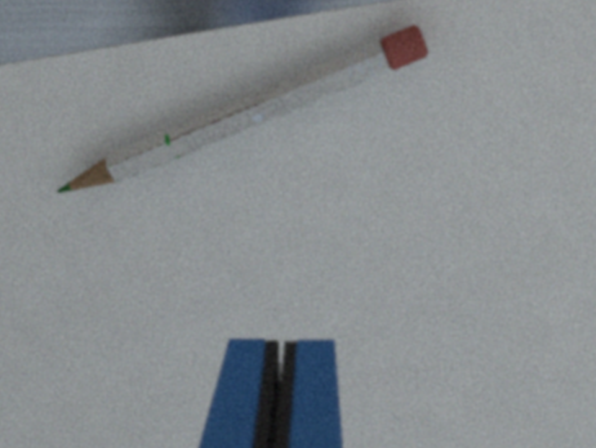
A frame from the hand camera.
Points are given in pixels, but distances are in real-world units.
Between point [18, 270] and point [493, 393], the distance is 0.163 m.
Comparing point [493, 393] with point [387, 193], the object at greater depth is point [493, 393].
Point [18, 270] has a depth from the camera of 0.252 m.
The actual distance between point [154, 381] and point [33, 391] is close to 0.040 m.
